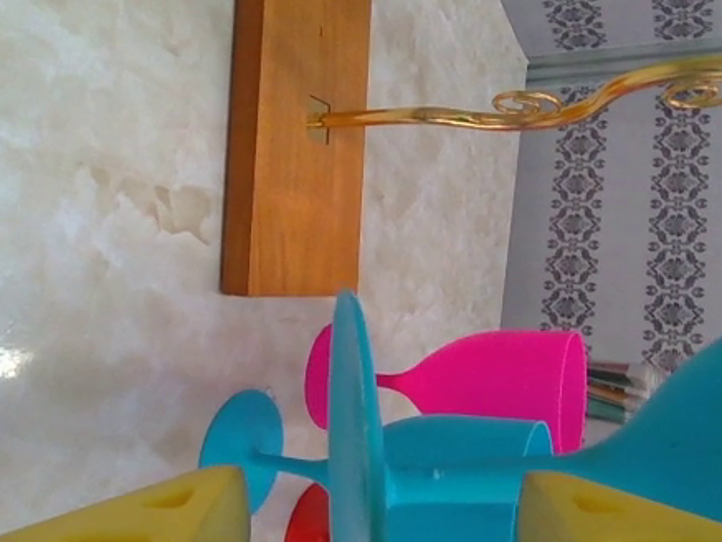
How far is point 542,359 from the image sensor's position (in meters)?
0.36

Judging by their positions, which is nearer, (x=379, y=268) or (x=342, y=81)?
(x=342, y=81)

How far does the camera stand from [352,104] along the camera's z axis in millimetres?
427

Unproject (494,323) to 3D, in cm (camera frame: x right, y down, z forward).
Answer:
(16.9, 6.5, 81.7)

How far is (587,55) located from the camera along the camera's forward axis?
0.92m

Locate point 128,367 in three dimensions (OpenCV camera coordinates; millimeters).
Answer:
(-105, 44, 296)

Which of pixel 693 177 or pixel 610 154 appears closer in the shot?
pixel 693 177

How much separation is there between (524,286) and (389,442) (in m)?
0.64

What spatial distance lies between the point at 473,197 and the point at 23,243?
54.3 centimetres

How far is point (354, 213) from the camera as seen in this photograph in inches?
17.10

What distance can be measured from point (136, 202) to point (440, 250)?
387 millimetres

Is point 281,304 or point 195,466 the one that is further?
point 281,304

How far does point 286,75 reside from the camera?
1.182ft

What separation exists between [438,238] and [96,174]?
1.321 feet

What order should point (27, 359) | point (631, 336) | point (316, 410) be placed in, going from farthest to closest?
point (631, 336)
point (316, 410)
point (27, 359)

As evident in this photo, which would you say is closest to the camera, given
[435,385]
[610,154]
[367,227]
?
[435,385]

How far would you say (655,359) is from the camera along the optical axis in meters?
0.81

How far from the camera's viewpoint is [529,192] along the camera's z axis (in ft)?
3.09

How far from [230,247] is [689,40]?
78.5cm

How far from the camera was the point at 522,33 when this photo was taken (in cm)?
90.5

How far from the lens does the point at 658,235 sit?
84.7 cm

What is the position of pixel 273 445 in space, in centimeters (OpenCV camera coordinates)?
(-5.2, 10.5, 39.5)

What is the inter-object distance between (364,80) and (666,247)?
57.3 centimetres
